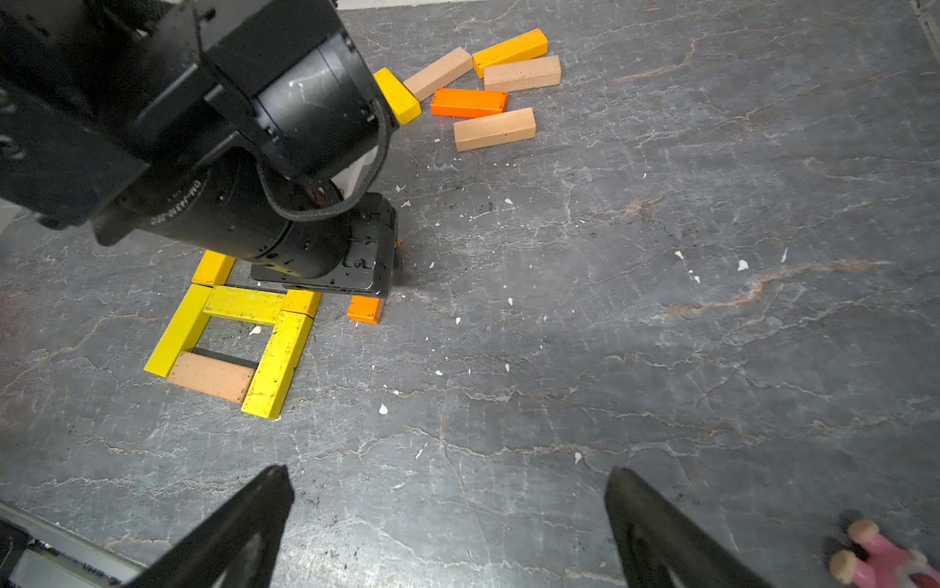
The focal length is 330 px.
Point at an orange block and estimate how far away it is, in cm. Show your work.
Location: (455, 103)
Opposite edges: (432, 101), (506, 105)
Size in pixels = sqrt((506 - 432)**2 + (105 - 101)**2) = 74 px
Real size ~ 9.0 cm
Distance = focal length * real size / size in pixels = 330 * 9.0 / 74 = 40.1 cm
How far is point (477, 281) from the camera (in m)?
0.312
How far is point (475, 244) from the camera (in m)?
0.328
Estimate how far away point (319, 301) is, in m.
0.331
